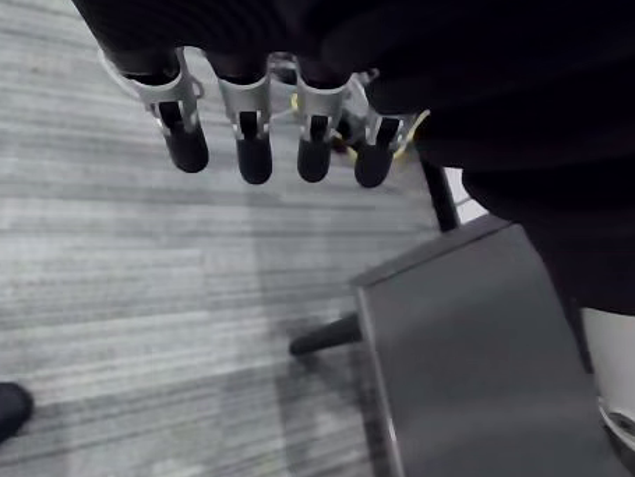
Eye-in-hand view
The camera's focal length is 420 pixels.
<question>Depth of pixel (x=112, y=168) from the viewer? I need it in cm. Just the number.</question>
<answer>63.8</answer>
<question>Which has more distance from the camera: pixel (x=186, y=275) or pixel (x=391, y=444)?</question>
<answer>pixel (x=186, y=275)</answer>
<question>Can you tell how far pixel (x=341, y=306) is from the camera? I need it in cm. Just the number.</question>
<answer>76.8</answer>
